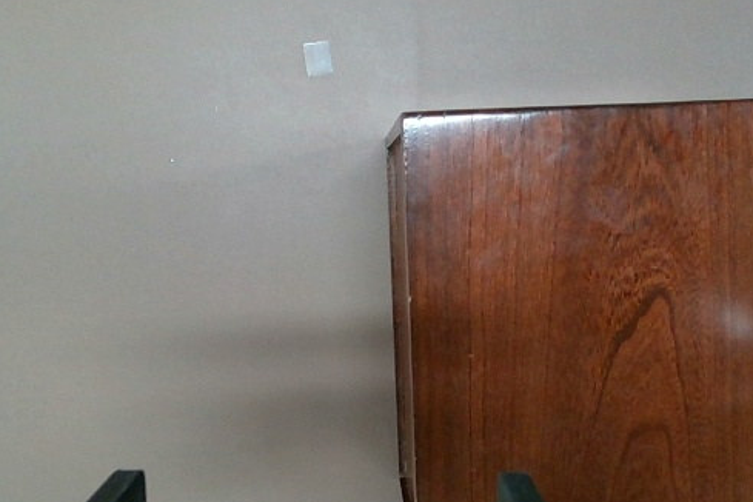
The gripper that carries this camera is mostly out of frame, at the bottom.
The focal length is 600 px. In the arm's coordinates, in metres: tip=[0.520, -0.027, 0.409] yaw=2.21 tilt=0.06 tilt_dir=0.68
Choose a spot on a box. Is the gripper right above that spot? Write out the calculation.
Box: pixel (601, 347)
Spot straight below the gripper: (348, 261)
Error right in the picture ≈ 0.161 m
Error up in the picture ≈ -0.028 m
Picture right, in the arm's axes = (cos(yaw), sin(yaw)) = (cos(2.21), sin(2.21)) = (-0.597, 0.803)
Picture up, in the arm's axes = (-sin(yaw), cos(yaw)) = (-0.803, -0.597)
Move = error right × picture right + error up × picture up = 0.161 × (-0.597, 0.803) + (-0.028) × (-0.803, -0.597) = (-0.074, 0.146) m
New position = tip + move = (0.520, -0.027) + (-0.074, 0.146) = (0.446, 0.119) m
Distance to move = √((-0.074)² + 0.146²) = 0.164 m
Lined up (within 0.02 m)? 0.164 ≥ 0.02, so no
